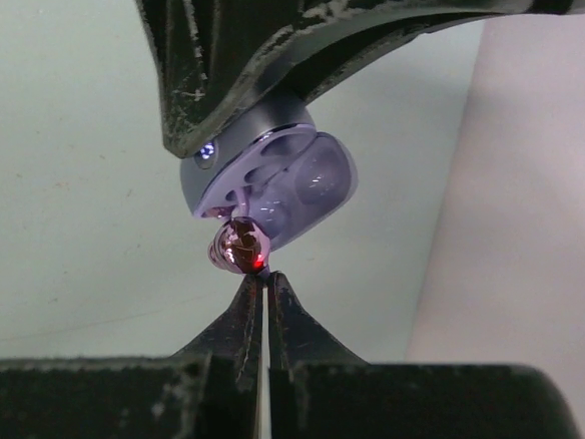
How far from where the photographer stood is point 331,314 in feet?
1.856

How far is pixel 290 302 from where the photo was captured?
110mm

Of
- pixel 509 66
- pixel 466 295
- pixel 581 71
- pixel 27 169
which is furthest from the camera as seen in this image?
pixel 466 295

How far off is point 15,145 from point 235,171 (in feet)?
0.813

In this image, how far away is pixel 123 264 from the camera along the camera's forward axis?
37.8 centimetres

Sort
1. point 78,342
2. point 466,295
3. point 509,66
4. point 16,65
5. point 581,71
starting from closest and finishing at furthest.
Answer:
point 16,65 → point 78,342 → point 581,71 → point 509,66 → point 466,295

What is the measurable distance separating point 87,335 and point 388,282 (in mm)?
406

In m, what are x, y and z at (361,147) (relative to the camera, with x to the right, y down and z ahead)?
(0.080, -0.084, 0.518)

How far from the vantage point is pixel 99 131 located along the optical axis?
337 mm

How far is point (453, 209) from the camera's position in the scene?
2.123ft

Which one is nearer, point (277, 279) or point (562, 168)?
point (277, 279)

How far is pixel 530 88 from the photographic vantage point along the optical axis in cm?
56.6

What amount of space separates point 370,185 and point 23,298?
0.393m

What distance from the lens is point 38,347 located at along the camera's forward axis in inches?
13.81

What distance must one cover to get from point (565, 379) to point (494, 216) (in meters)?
0.218

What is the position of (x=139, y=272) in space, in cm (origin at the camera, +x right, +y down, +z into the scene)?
(-14.1, 4.9, 38.9)

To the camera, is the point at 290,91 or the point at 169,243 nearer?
the point at 290,91

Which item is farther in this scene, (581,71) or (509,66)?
(509,66)

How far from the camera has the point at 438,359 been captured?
672mm

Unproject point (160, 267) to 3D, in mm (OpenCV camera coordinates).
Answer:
(-125, 45, 400)

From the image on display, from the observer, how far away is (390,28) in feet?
0.388

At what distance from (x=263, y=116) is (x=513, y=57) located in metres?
0.565

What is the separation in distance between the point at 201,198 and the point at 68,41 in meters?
0.236
